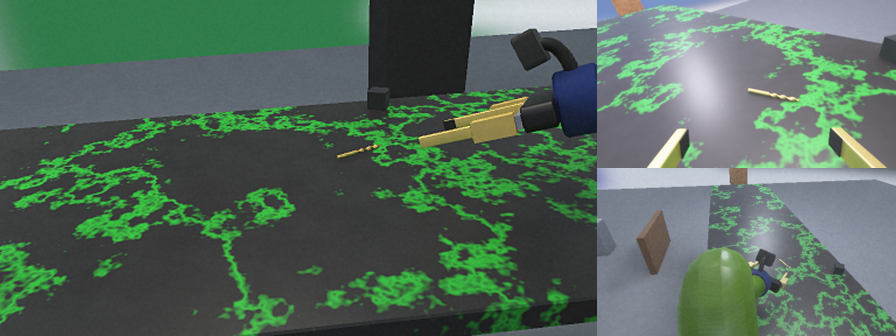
Relative to the camera, point column 765, row 98 sits at a depth of 24.9 cm.
The camera sees point column 749, row 22 at a depth of 57.8 cm.
From the viewpoint of this photo, point column 773, row 152 is 17.8 cm away.
In camera coordinates, point column 767, row 48 has a depth of 38.7 cm.
The direct distance between point column 773, row 152 and point column 749, row 22 works out to 48.3 cm.
